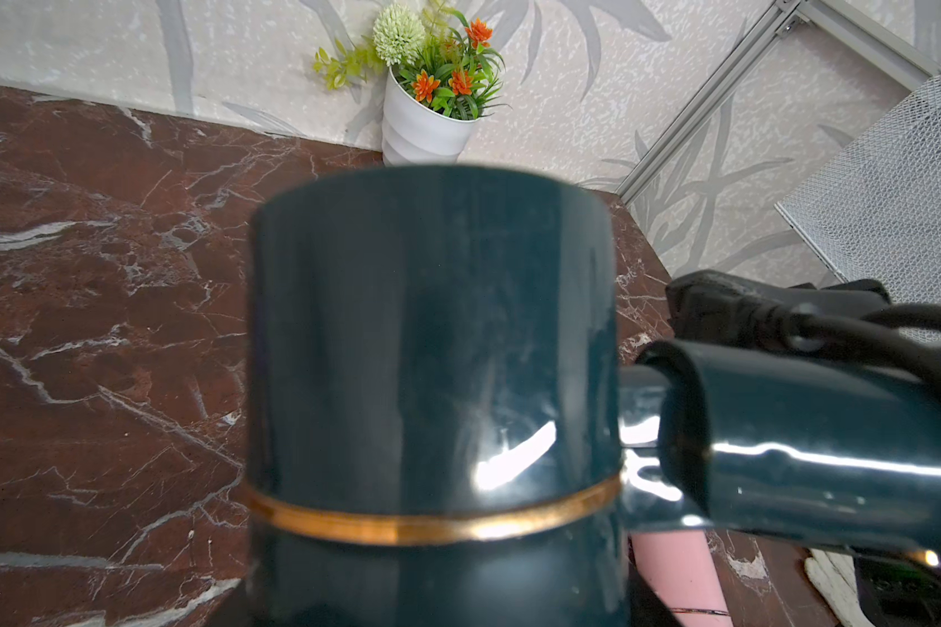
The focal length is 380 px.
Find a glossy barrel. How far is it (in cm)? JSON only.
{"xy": [402, 340], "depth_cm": 4.5}
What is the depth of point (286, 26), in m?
0.433
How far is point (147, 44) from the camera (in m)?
0.409
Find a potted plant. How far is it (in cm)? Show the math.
Position in the image: (439, 63)
Endpoints: (383, 108), (488, 28)
Apparent size = √((488 - 383)² + (108 - 28)²) = 132 px
Physical size ≈ 14.6 cm
Depth = focal length · physical size / apparent size = 380 · 14.6 / 132 = 42.0 cm
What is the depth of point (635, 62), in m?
0.607
